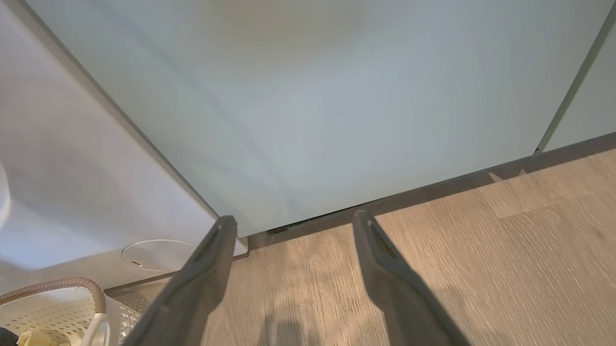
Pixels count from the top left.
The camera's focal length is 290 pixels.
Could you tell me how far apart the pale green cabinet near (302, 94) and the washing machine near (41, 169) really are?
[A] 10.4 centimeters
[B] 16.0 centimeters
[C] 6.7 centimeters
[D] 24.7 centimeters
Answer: D
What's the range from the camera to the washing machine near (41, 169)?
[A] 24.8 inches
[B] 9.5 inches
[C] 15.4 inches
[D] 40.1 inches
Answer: B
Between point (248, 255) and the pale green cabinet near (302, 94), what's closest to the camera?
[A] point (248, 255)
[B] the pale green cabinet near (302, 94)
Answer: B
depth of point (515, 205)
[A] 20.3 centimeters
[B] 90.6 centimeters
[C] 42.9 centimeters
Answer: C
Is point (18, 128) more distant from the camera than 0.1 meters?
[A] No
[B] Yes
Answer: B
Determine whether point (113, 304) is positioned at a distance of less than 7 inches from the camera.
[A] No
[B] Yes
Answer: A
